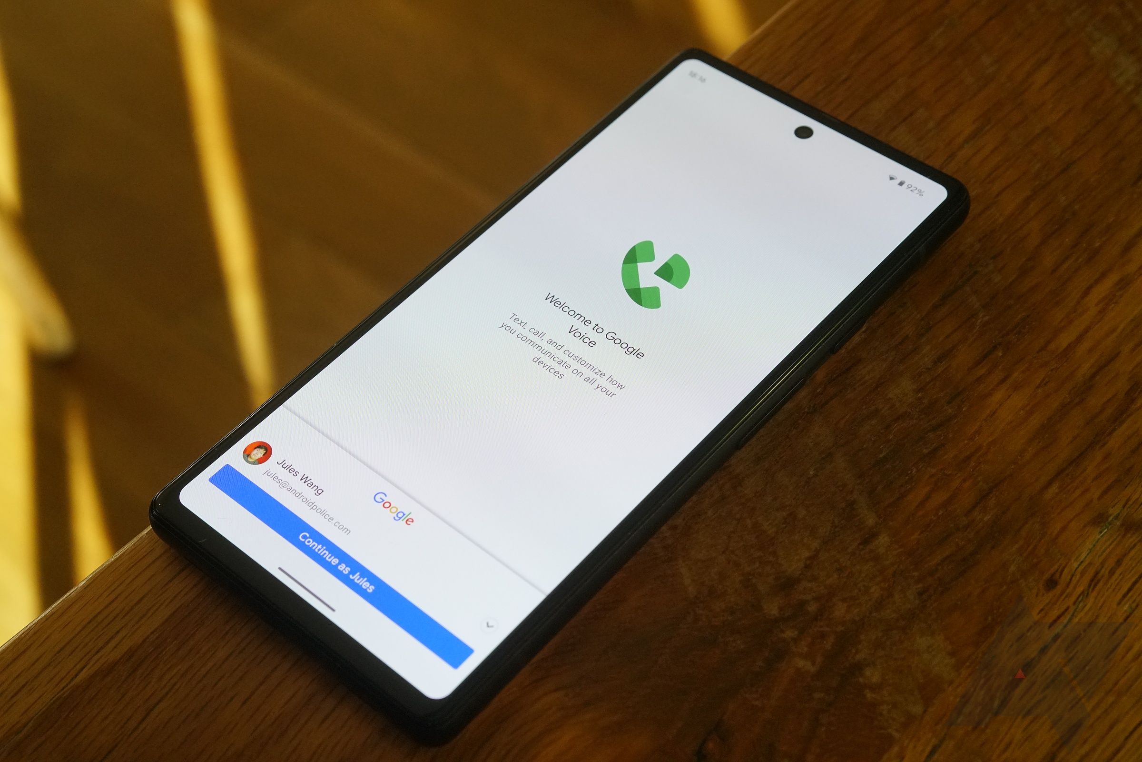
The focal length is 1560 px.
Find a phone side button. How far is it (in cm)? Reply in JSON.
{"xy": [769, 415], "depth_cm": 31.2}
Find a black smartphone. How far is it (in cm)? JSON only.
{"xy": [556, 387], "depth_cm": 31.4}
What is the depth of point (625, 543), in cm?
29.7
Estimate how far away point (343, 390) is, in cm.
31.5
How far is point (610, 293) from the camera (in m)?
0.325
